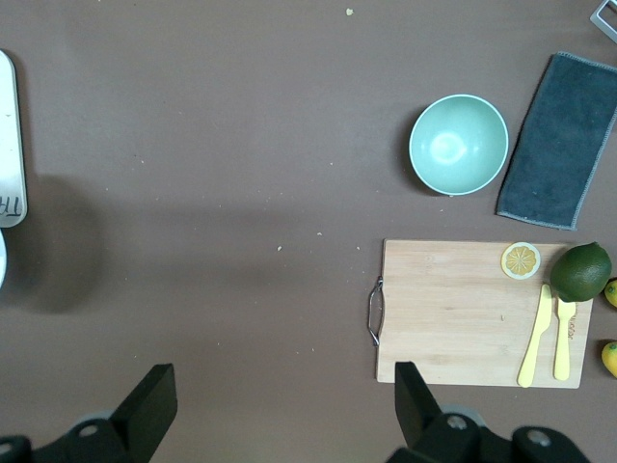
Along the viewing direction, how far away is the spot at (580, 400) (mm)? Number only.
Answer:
615
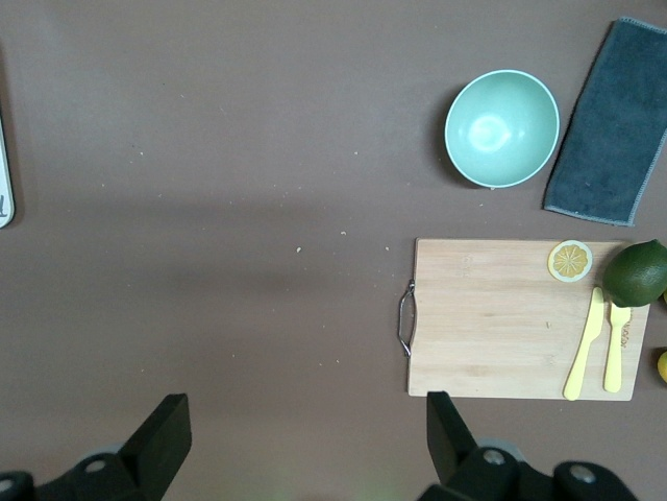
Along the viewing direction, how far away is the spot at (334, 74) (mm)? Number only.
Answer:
515
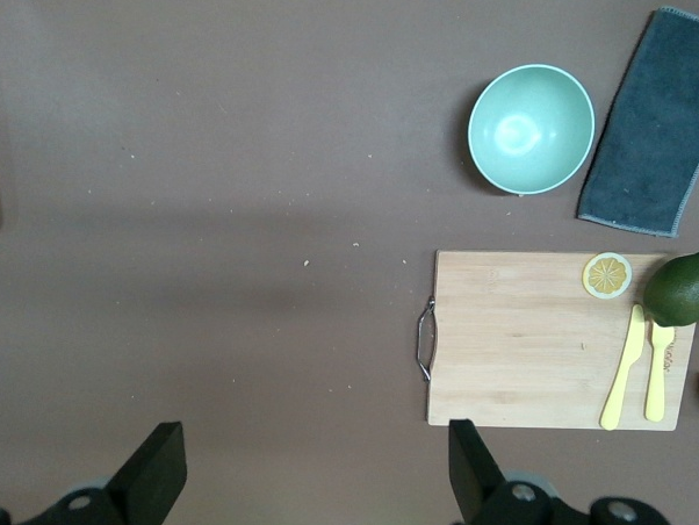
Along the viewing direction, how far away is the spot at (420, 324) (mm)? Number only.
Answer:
580
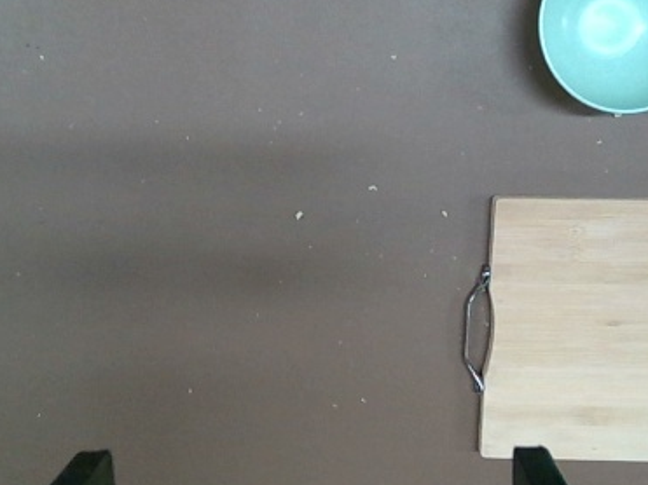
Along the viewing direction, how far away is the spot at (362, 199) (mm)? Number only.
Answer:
570
